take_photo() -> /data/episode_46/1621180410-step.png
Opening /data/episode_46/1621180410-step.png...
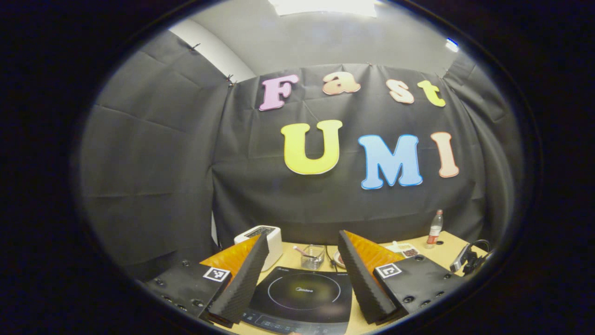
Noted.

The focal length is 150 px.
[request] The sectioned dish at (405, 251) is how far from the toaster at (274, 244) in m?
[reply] 0.625
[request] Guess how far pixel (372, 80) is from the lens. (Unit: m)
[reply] 0.785
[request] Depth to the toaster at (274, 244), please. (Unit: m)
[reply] 0.562
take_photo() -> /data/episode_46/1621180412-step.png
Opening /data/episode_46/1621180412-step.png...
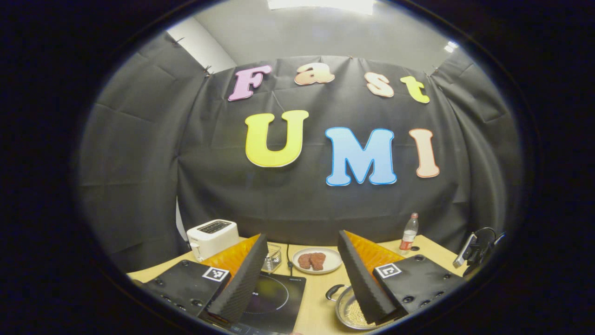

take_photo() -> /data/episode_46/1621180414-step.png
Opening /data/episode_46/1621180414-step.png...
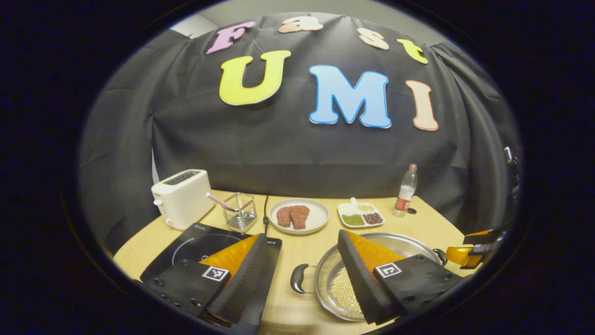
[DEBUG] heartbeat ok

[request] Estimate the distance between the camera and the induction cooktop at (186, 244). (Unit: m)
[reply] 0.250
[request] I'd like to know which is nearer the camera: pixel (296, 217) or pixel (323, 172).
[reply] pixel (296, 217)
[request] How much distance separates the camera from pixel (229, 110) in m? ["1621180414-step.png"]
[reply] 0.560
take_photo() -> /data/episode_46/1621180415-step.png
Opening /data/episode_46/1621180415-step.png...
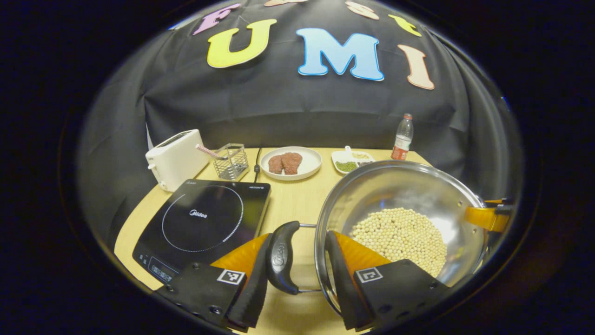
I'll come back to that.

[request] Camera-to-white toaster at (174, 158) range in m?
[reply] 0.359
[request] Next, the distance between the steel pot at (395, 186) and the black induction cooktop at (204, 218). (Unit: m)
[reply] 0.365
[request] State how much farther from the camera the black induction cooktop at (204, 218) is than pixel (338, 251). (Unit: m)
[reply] 0.151
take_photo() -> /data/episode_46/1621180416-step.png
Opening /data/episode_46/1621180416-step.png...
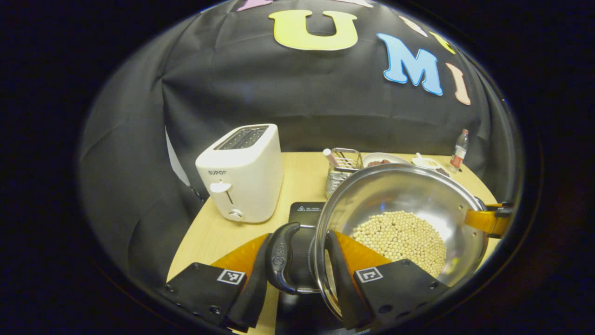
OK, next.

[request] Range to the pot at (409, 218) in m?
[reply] 0.190
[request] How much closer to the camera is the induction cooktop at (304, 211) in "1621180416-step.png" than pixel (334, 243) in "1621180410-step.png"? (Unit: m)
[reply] 0.443
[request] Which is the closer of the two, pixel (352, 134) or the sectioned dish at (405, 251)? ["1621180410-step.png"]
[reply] sectioned dish at (405, 251)
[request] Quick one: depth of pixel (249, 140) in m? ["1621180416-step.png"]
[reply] 0.300
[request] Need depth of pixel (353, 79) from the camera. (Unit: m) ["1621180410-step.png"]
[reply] 0.824
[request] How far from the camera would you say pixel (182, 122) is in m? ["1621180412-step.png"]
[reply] 0.758
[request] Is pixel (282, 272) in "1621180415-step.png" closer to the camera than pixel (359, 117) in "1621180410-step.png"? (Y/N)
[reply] Y
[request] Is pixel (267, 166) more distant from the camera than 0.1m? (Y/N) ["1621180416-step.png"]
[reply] Y
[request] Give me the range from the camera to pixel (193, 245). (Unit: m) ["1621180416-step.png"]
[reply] 0.239
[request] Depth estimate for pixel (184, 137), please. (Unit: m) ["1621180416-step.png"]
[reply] 0.511
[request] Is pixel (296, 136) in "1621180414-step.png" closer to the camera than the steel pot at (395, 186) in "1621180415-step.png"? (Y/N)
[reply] N
